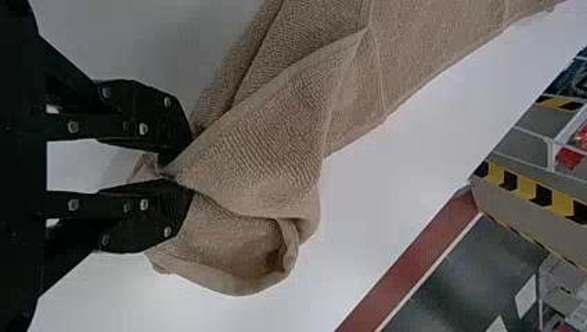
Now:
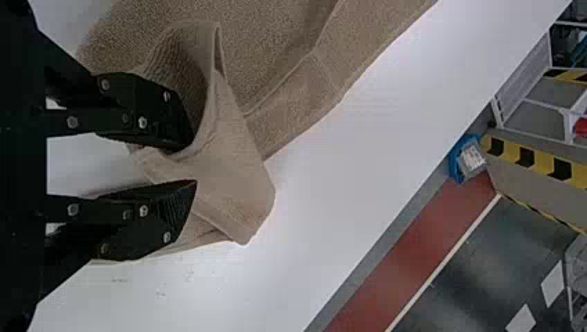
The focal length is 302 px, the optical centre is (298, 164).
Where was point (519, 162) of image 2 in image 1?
[503, 185]
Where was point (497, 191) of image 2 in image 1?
[479, 210]
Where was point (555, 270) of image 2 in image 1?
[529, 283]
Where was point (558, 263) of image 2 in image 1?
[532, 277]
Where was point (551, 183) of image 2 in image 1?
[532, 208]
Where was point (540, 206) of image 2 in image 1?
[519, 228]
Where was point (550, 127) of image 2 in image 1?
[534, 154]
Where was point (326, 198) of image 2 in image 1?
[307, 268]
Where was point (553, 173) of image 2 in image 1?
[534, 199]
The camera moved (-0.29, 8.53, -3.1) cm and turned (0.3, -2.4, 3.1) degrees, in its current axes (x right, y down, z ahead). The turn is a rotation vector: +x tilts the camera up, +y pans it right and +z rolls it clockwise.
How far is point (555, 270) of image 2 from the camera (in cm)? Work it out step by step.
Same point in image 1: (529, 283)
Lens distortion: small
With the camera's turn undone = (529, 283) rotated by (-0.3, 2.4, -3.1) degrees = (557, 275)
Parallax in y = 275 − 270 = 5 px, too small to triangulate
Estimated depth ≈ 524.1 cm
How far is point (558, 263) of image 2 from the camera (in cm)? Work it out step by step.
Same point in image 1: (532, 277)
Lens distortion: small
With the camera's turn undone = (532, 277) rotated by (-0.3, 2.4, -3.1) degrees = (560, 269)
Parallax in y = 269 − 263 = 6 px, too small to triangulate
Estimated depth ≈ 511.5 cm
